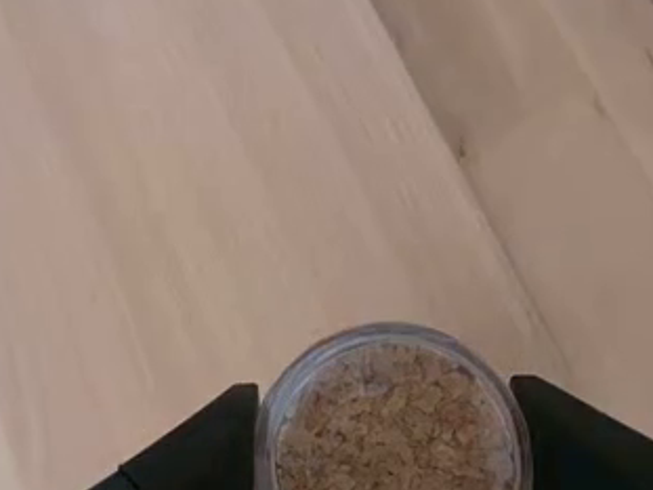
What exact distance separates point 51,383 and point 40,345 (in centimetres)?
1.1

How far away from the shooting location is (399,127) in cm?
15.9

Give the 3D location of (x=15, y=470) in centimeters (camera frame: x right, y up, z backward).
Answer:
(-8.8, -6.4, -18.9)

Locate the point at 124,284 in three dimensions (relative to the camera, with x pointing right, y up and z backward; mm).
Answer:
(-54, -11, -181)

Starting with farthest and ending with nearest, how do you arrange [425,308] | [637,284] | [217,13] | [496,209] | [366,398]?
1. [496,209]
2. [637,284]
3. [217,13]
4. [425,308]
5. [366,398]

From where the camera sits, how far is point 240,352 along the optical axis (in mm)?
168

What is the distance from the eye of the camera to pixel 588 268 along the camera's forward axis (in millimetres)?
279

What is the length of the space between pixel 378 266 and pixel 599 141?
166 millimetres

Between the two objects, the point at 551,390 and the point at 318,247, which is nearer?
the point at 551,390

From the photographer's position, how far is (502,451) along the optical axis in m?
0.09

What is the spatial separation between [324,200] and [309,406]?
3.24 inches

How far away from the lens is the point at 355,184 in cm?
16.2

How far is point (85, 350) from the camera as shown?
0.18m

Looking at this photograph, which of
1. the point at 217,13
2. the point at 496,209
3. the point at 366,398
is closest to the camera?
the point at 366,398

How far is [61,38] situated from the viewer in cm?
19.5

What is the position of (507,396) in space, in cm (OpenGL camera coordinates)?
(2.3, -2.0, -8.7)

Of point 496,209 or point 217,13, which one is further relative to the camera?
point 496,209

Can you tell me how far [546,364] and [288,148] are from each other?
79mm

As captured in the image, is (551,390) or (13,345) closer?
(551,390)

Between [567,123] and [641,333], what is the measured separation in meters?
0.09

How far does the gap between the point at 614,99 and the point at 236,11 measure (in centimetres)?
17.6

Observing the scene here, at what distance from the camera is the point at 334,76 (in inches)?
6.53

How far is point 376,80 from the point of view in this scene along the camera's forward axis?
0.532ft
